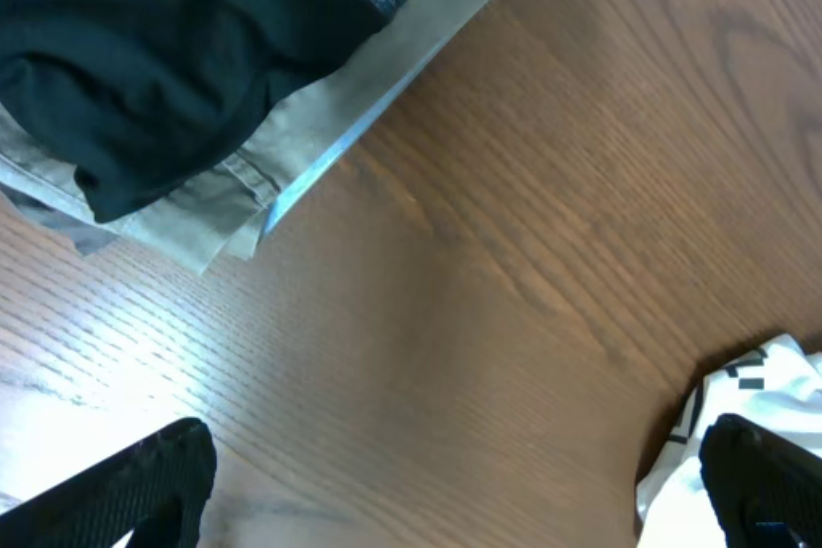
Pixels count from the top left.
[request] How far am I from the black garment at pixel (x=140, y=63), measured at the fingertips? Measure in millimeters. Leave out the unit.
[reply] 194
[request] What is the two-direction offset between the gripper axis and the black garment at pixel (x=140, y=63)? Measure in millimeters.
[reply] left: 123 / up: 53
